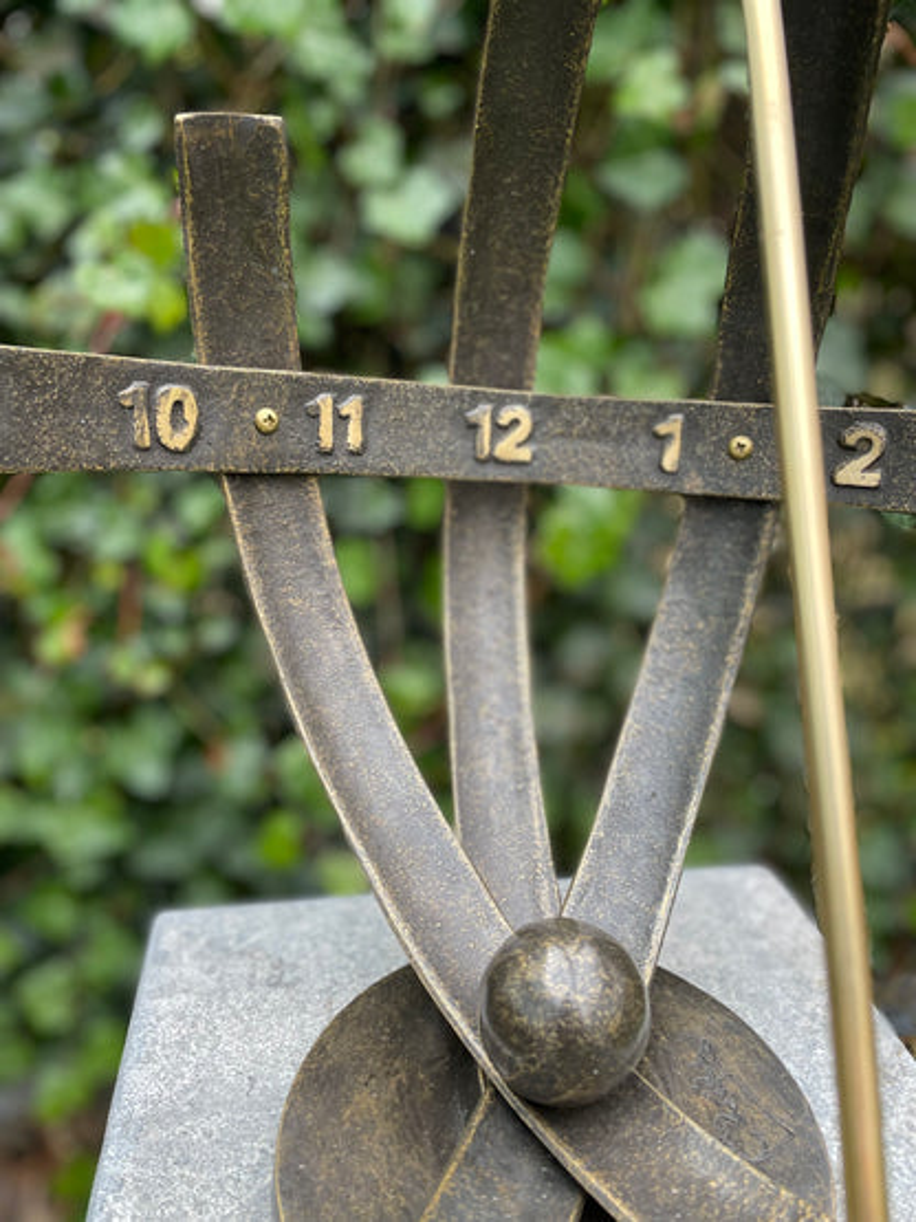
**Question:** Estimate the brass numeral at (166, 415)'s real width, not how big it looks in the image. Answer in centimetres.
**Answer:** 2.7

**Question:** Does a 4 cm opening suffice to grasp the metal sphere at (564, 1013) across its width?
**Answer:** No

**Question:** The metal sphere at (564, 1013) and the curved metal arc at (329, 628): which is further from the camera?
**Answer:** curved metal arc

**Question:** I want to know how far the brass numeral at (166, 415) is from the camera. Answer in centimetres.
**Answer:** 54.7

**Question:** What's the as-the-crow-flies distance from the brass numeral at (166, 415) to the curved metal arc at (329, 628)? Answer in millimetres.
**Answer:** 90

